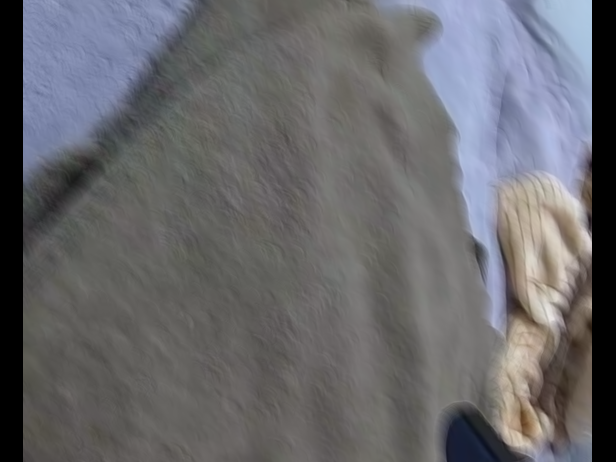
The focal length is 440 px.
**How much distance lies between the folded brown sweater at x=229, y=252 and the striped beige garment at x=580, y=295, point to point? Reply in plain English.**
Looks like 67.1 cm.

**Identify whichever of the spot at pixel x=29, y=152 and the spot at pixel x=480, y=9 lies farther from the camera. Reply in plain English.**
The spot at pixel x=480, y=9 is farther.

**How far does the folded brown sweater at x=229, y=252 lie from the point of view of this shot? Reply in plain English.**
That's 12.1 cm.

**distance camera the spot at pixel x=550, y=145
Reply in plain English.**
Around 55.6 cm.

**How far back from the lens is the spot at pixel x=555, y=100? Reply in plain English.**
I'd say 60.7 cm.

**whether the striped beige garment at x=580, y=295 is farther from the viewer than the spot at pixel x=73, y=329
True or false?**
true

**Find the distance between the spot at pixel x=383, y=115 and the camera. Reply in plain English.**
Approximately 19.9 cm.

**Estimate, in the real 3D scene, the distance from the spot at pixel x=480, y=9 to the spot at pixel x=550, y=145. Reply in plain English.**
I'd say 20.9 cm.

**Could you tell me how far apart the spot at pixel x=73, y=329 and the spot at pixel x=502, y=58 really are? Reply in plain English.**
roughly 61.2 cm

